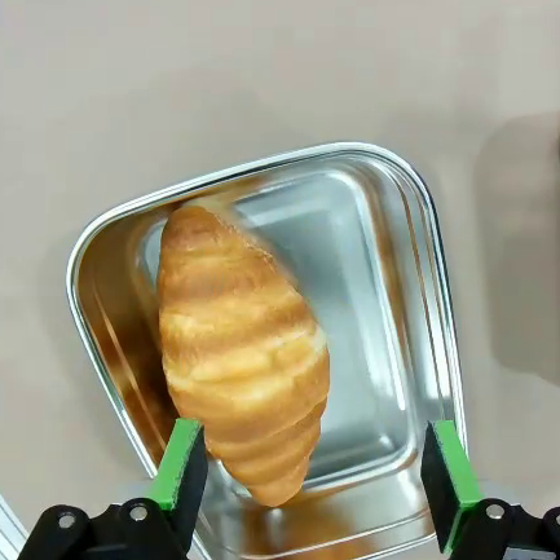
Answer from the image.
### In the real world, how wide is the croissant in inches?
2.6 inches

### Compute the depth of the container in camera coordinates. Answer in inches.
8.5 inches

